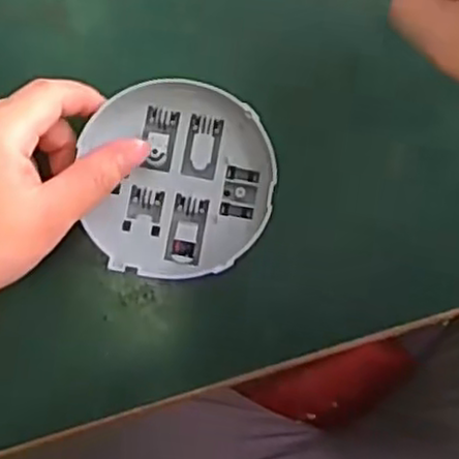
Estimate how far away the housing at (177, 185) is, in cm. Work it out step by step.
Edges: (176, 78), (176, 281)
Actual size: about 10.7 cm
Apparent size = 281 - 78 = 203 px
Focal length: about 740 px
Distance from the camera = focal length * actual size / apparent size = 740 * 10.7 / 203 = 39.0 cm
